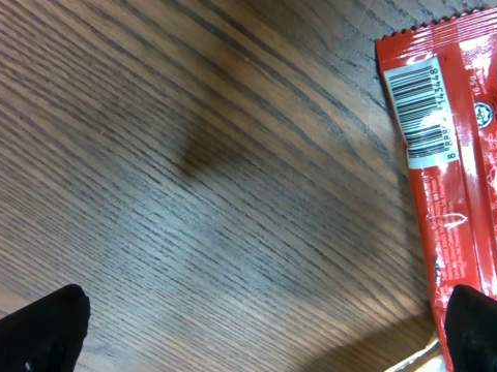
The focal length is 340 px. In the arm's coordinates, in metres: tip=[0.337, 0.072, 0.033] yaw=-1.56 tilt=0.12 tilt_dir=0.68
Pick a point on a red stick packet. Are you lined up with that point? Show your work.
Red stick packet: at (439, 58)
Where the gripper would land: (267, 236)
Error right in the picture ≈ 0.052 m
Error up in the picture ≈ 0.066 m
Picture right, in the arm's axes = (cos(yaw), sin(yaw)) = (cos(-1.56), sin(-1.56)) = (0.011, -1.000)
Picture up, in the arm's axes = (-sin(yaw), cos(yaw)) = (1.000, 0.011)
Move = error right × picture right + error up × picture up = 0.052 × (0.011, -1.000) + 0.066 × (1.000, 0.011) = (0.067, -0.051) m
New position = tip + move = (0.337, 0.072) + (0.067, -0.051) = (0.404, 0.021) m
Length of the move = √(0.067² + (-0.051)²) = 0.084 m
Lined up (within 0.02 m)? 0.084 ≥ 0.02, so no
